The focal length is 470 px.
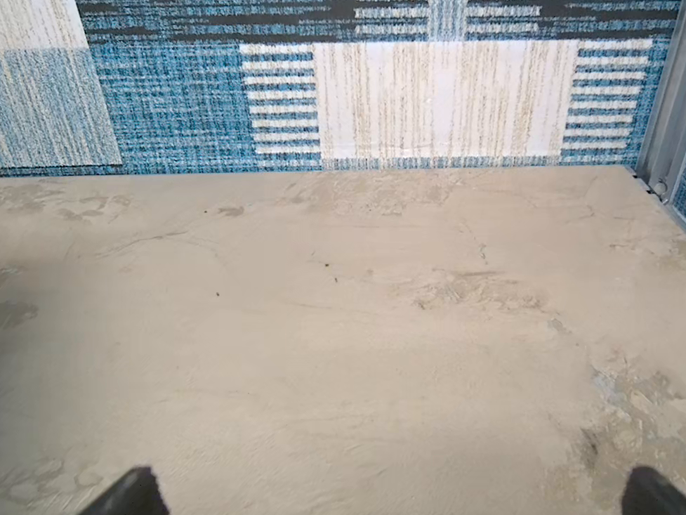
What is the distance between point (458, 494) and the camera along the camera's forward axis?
215 mm

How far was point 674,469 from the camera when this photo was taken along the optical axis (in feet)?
0.699

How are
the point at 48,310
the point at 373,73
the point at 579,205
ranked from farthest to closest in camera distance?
the point at 373,73 → the point at 579,205 → the point at 48,310

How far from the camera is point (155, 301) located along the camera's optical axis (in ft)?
1.092

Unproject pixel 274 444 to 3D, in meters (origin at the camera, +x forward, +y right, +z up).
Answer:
(0.244, -0.032, -0.085)

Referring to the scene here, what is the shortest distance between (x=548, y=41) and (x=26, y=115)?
521 millimetres

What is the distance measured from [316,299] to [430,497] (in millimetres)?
142

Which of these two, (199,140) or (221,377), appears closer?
(221,377)

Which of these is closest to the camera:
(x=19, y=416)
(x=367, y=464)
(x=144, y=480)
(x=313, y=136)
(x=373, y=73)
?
(x=144, y=480)

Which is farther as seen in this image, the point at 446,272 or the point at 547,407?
the point at 446,272

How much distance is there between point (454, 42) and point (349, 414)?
0.341m

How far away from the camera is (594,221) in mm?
373

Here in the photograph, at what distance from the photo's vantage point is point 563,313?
29.5 cm

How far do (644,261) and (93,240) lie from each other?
16.62 inches

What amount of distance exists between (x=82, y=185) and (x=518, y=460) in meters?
0.435

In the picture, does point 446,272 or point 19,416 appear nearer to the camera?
point 19,416

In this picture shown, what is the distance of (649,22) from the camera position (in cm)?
40.7

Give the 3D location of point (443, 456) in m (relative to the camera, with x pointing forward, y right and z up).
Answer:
(0.230, 0.049, -0.089)

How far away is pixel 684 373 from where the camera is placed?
252 millimetres

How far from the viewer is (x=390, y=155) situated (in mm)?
500

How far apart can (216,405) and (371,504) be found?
0.097m

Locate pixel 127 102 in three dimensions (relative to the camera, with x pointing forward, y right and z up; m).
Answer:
(0.492, -0.212, 0.146)

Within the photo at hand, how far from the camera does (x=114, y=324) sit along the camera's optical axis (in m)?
0.320
